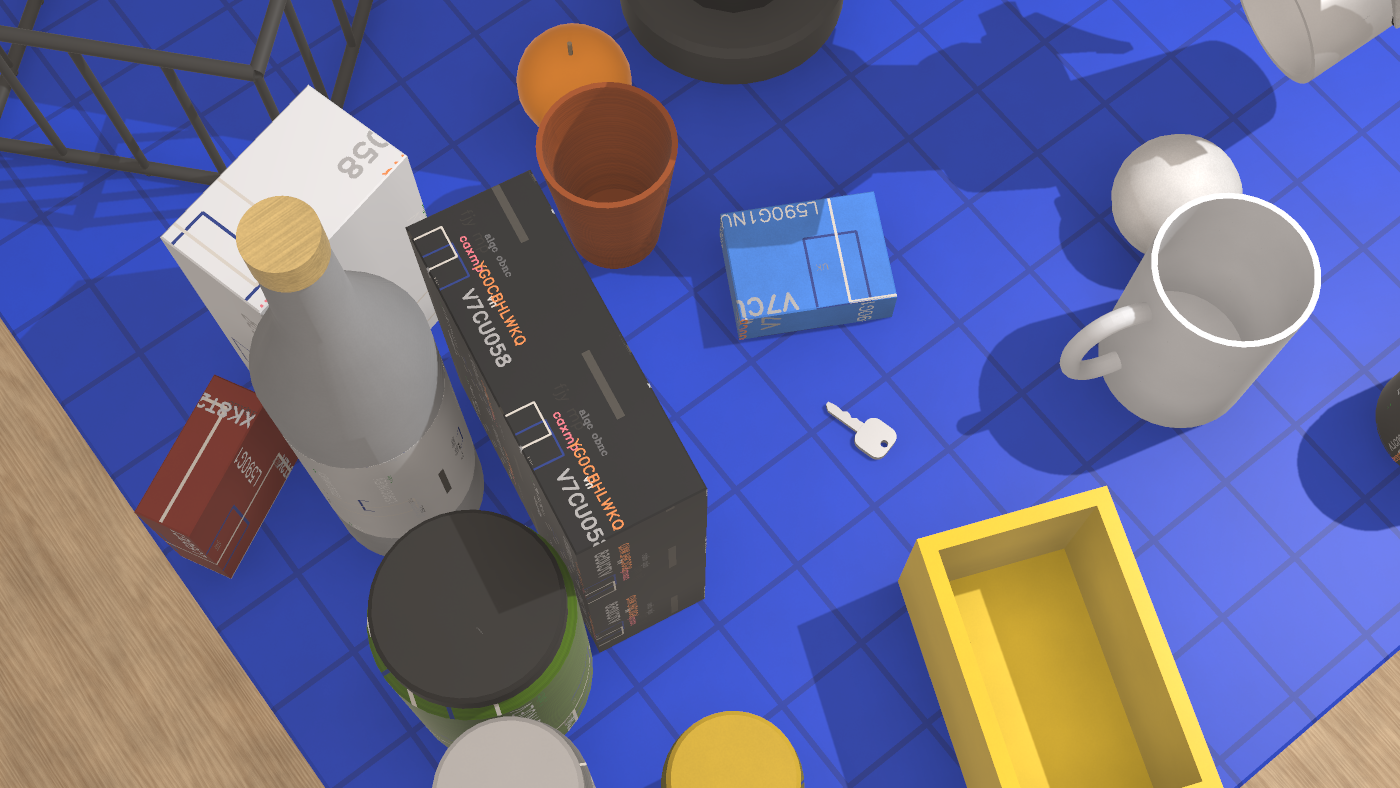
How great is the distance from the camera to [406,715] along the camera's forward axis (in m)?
0.85

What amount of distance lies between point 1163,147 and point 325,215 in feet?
1.40

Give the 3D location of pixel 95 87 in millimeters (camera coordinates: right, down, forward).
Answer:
(-301, -153, 864)

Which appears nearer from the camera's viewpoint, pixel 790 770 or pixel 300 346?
pixel 300 346

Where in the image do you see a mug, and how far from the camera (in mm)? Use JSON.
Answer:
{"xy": [1218, 289], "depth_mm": 908}

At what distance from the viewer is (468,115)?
0.97 m

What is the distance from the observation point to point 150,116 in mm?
966

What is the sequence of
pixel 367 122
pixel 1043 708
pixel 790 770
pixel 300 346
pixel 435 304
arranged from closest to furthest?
pixel 300 346 < pixel 790 770 < pixel 435 304 < pixel 1043 708 < pixel 367 122

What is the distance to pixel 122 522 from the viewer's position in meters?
1.83

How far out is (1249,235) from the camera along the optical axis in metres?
0.85

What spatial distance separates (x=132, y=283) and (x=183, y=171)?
0.221ft

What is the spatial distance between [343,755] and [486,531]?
7.22 inches

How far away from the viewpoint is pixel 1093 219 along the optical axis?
3.103ft

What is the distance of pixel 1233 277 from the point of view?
0.89 meters

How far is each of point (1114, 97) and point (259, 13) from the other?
48.7 cm

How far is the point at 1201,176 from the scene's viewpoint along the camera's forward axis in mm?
881

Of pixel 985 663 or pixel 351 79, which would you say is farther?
pixel 351 79

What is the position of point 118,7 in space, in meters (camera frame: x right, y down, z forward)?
(-0.332, -0.221, 0.990)
